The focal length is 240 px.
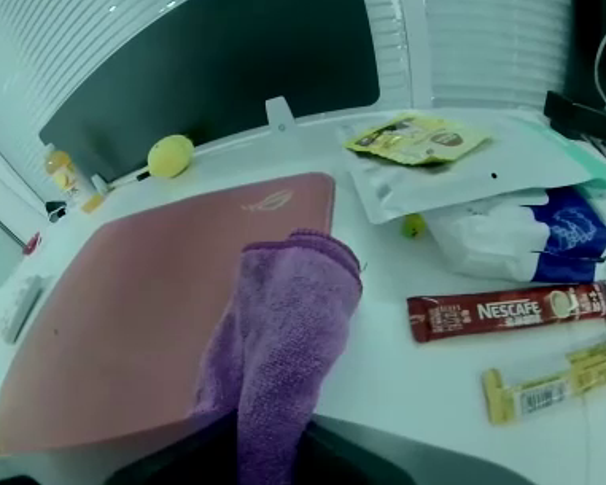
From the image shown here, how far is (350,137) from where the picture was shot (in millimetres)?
227

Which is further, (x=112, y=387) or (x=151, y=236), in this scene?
(x=151, y=236)

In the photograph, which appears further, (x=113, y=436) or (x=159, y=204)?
(x=159, y=204)

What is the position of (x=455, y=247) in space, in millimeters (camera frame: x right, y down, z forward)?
(90, 0, 136)

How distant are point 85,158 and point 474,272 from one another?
0.793 metres

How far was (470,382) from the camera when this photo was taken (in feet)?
0.326

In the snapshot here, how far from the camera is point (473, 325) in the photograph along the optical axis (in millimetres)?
115

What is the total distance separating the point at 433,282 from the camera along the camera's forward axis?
14.6 cm

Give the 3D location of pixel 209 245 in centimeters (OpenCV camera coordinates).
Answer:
(-9.1, 0.1, 22.6)

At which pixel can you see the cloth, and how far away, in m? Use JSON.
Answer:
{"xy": [277, 360], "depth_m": 0.085}

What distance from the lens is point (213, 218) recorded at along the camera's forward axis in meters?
0.260

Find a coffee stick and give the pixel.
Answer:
(503, 309)

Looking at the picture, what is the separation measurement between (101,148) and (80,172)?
0.258ft

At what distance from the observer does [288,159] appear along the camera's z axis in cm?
32.3

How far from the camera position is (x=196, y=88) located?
37.6 centimetres

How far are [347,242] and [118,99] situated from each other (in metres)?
0.530

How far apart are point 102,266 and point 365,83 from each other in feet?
1.514

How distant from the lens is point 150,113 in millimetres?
412

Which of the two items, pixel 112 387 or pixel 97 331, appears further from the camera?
pixel 97 331
